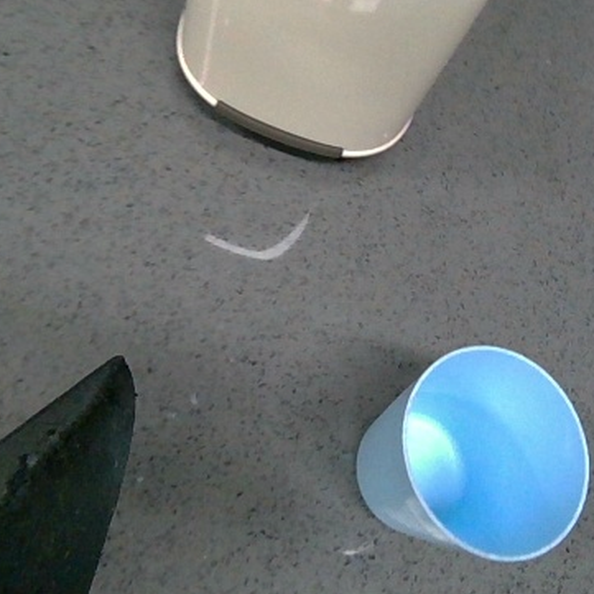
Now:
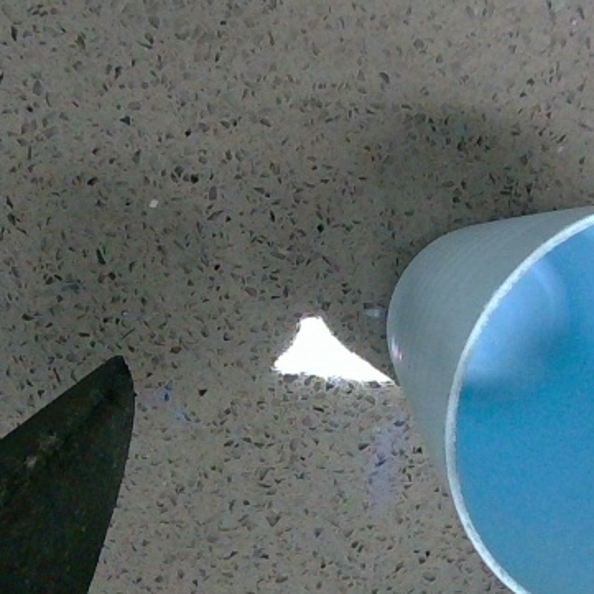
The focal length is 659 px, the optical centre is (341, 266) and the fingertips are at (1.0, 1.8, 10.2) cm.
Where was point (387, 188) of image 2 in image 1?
[359, 383]
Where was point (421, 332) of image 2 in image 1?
[378, 455]
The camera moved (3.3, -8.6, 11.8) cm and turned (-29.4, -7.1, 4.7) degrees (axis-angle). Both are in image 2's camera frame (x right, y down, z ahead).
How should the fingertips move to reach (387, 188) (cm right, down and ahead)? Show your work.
Match in image 1: (359, 383)
Lens distortion: small
With the camera's turn undone = (359, 383) rotated by (29.4, 7.1, -4.7) degrees = (441, 28)
Shift in y = 28 − 188 = -160 px
Pixels from centre = 28 − 266 = -238 px
Depth = (focal length × move down − pixels from centre × move ahead) ÷ shift = (659 × (-8.6) − (-238) × 11.8) ÷ (-160) = (-5667.4 − (-2808.4)) ÷ (-160) = -2859 ÷ (-160) = 17.9 cm
Right of the camera = (x − centre x) × depth ÷ focal length = (387 − 341) × 17.9 ÷ 659 = 1.2 cm
Down from the camera = (y − centre y) × depth ÷ focal length = (188 − 266) × 17.9 ÷ 659 = -2.1 cm
Offset = (right, down, depth) − fingertips = (1.2, -2.1, 17.9) − (1.0, 1.8, 10.2) = (0.2, -3.9, 7.7) cm
Is that point where the fingertips would close? no
